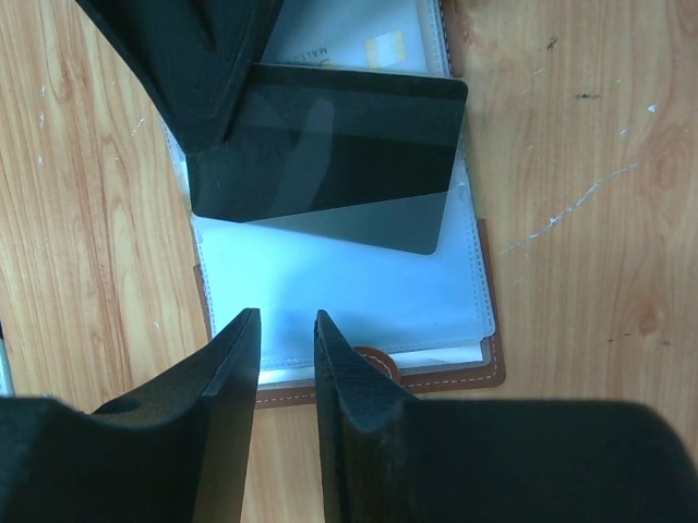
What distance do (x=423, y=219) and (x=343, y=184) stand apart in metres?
0.027

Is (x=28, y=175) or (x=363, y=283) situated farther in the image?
(x=28, y=175)

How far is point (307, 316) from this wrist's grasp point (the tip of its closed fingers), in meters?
0.018

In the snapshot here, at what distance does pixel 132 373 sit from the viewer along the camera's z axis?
0.195 meters

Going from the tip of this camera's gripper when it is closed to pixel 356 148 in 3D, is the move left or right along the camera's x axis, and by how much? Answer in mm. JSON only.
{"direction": "right", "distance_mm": 23}

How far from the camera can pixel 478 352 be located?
0.163 meters

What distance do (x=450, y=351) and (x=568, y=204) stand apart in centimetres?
5.9

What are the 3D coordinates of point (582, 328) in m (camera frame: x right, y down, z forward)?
(0.075, 0.022, 0.158)

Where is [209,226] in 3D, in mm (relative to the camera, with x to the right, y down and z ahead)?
(-49, -12, 162)

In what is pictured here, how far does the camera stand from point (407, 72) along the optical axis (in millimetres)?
138

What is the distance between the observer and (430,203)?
0.146 m

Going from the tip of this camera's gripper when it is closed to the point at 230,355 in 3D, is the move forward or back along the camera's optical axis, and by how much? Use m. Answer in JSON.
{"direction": "back", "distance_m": 0.048}

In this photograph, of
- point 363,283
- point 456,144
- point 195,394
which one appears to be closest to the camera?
point 195,394

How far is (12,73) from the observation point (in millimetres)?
175

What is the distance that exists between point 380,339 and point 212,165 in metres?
0.081

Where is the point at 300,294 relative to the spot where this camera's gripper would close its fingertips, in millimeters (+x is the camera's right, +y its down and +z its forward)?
(4, -7, 15)

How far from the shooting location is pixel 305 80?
0.134 metres

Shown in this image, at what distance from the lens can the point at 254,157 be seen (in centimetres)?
14.7

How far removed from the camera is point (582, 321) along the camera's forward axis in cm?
15.8

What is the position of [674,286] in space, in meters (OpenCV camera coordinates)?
(0.098, 0.007, 0.151)

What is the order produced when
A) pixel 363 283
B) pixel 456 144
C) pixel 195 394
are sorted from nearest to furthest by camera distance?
pixel 195 394
pixel 456 144
pixel 363 283

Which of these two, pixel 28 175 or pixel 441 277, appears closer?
pixel 441 277

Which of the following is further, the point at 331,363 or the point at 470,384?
the point at 470,384

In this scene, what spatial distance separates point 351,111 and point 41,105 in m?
0.132

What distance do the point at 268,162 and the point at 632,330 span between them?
0.413ft

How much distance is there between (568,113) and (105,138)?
16.3 centimetres

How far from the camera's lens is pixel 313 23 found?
13.8 centimetres
